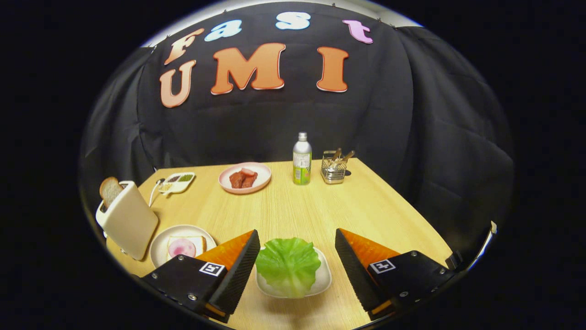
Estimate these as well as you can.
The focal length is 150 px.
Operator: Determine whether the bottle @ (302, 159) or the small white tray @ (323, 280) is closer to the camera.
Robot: When the bottle @ (302, 159) and the small white tray @ (323, 280) are compared by distance to the camera, the closer is the small white tray.
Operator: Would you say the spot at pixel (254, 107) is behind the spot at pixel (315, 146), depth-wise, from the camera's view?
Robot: No
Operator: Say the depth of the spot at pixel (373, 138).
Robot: Looking through the camera, the spot at pixel (373, 138) is about 27.8 inches away.
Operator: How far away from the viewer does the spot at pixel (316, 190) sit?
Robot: The distance between the lens and the spot at pixel (316, 190) is 19.4 inches.
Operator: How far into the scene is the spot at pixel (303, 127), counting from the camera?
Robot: Along the camera's viewing axis, the spot at pixel (303, 127) is 27.3 inches out.
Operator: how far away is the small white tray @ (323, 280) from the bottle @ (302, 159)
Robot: The bottle @ (302, 159) and the small white tray @ (323, 280) are 15.0 inches apart.
